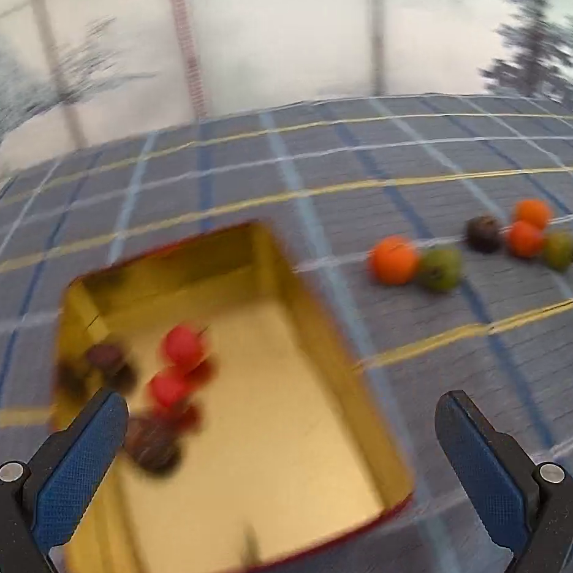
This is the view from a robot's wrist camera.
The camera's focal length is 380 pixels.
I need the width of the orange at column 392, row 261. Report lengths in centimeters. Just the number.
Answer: 4.0
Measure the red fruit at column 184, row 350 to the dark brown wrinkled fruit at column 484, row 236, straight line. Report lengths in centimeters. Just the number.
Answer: 26.8
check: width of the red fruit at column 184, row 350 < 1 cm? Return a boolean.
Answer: False
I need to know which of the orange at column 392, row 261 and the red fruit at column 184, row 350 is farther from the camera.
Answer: orange
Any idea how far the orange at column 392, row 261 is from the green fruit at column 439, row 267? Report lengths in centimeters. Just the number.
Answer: 3.7
